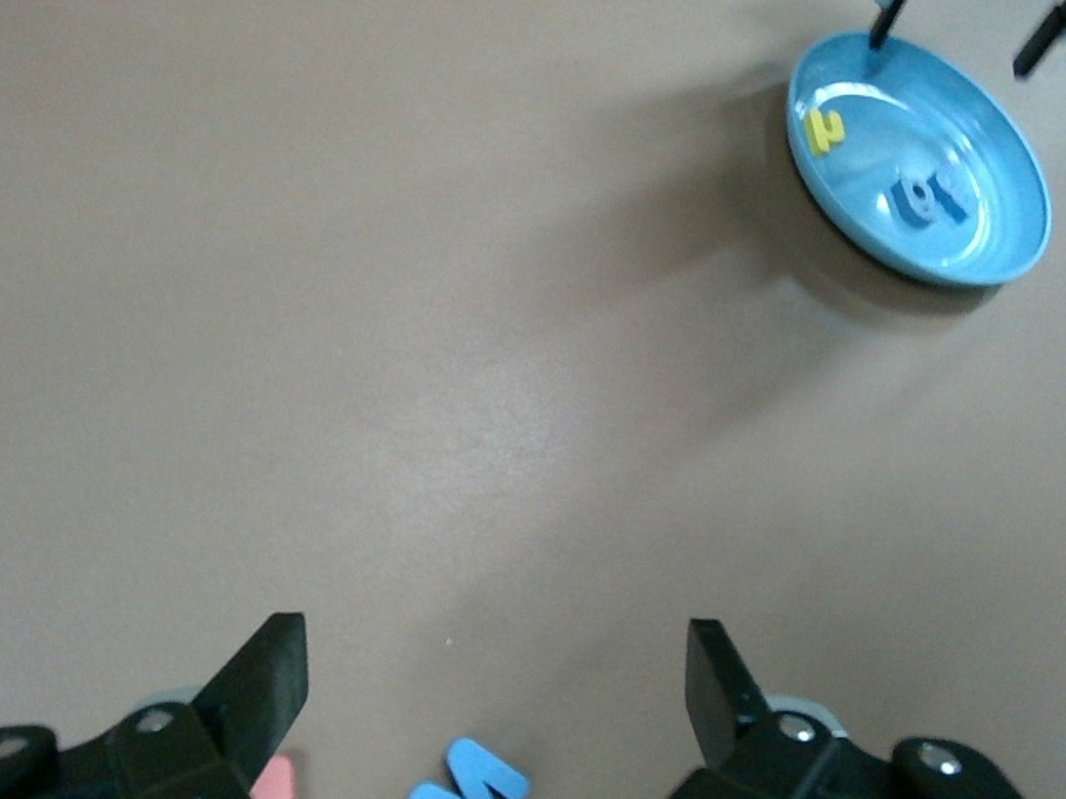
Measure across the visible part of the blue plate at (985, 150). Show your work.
Actual span ≈ 19.2 cm
Opposite edges: (811, 48), (1017, 276)
Apparent span = √((1017 − 811)² + (276 − 48)²) = 307 px
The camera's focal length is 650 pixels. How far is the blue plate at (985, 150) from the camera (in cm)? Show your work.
Depth = focal length × actual span / apparent span = 650 × 19.2 / 307 = 40.7 cm
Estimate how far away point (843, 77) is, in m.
0.43
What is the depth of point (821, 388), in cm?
34.9
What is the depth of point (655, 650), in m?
0.27
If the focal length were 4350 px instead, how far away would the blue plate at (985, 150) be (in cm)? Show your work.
Depth = focal length × actual span / apparent span = 4350 × 19.2 / 307 = 272.1 cm
